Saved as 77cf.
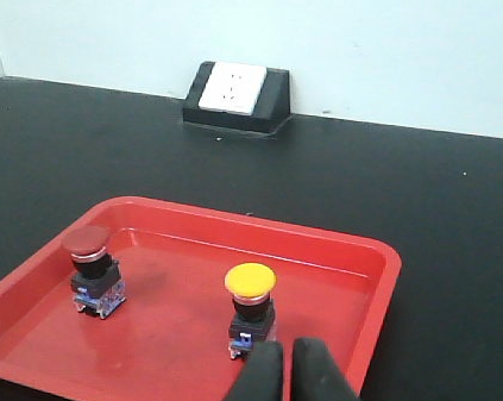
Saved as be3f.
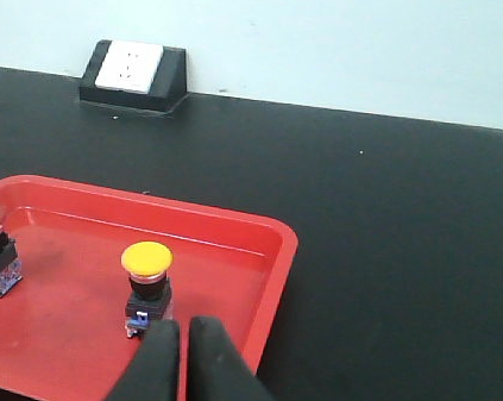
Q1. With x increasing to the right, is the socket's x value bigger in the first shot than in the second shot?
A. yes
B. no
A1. A

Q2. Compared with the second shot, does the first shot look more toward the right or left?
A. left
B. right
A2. A

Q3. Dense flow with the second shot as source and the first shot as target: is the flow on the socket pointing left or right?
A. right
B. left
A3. A

